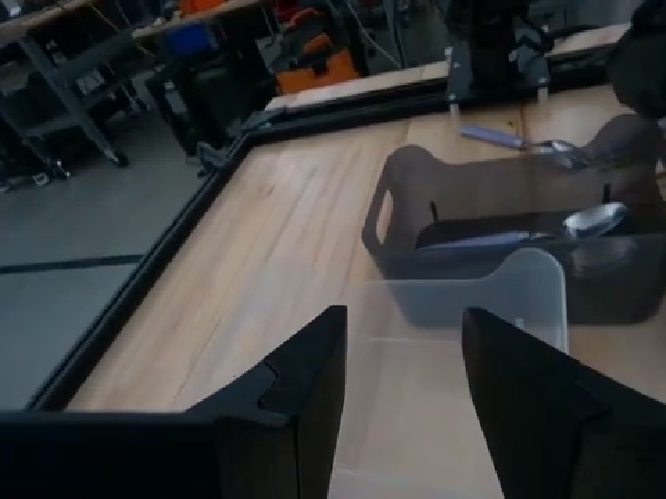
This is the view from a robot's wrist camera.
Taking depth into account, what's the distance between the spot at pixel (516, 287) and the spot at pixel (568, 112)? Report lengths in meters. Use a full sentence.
The distance separating the spot at pixel (516, 287) and the spot at pixel (568, 112) is roughly 0.318 m.
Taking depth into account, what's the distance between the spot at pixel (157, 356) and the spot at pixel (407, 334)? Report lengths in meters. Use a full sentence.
The distance separating the spot at pixel (157, 356) and the spot at pixel (407, 334) is roughly 0.220 m.
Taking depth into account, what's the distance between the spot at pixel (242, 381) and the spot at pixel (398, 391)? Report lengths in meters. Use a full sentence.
The distance separating the spot at pixel (242, 381) and the spot at pixel (398, 391) is roughly 0.242 m.
